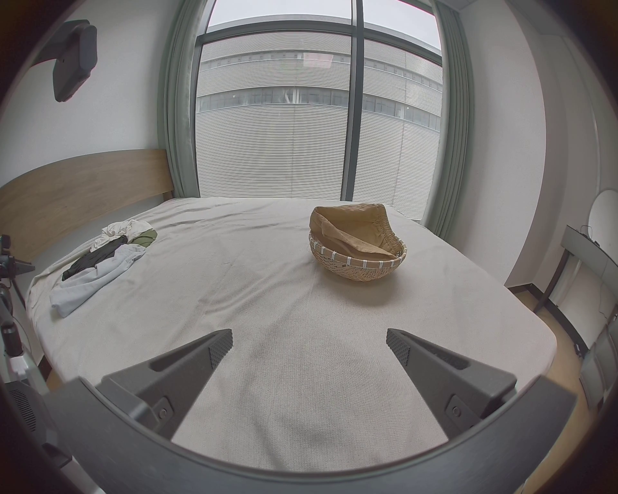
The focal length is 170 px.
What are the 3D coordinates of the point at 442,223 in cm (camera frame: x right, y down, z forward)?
(127.9, -23.0, 131.6)

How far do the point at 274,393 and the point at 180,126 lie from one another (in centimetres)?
177.5

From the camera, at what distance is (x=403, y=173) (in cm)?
126.7

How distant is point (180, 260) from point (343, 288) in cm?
49.5

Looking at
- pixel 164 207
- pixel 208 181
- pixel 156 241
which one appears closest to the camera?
pixel 156 241

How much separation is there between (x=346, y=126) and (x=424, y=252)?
121.7 cm

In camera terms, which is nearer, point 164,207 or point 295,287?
point 295,287

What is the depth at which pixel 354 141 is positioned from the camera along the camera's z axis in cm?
115.1

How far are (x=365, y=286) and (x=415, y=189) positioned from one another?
4.558 feet

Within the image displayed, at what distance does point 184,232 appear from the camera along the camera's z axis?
2.076 feet

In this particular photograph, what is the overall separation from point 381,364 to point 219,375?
0.251 m

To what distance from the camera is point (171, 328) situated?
247 millimetres

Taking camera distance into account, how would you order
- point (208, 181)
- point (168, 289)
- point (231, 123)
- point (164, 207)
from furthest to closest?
1. point (208, 181)
2. point (231, 123)
3. point (164, 207)
4. point (168, 289)

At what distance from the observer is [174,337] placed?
233 mm

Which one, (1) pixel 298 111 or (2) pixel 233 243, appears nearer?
(2) pixel 233 243

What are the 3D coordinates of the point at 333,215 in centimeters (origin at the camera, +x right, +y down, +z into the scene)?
(7.2, -8.9, 45.7)

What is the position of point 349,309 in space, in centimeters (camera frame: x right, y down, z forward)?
(8.5, 12.8, 32.8)

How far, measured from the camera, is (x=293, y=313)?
1.018 ft

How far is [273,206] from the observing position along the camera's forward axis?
3.430 ft

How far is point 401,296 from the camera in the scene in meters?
0.364

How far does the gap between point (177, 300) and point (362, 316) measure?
41.1 cm

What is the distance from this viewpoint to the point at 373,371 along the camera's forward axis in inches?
8.34

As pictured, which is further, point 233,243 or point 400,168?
point 400,168
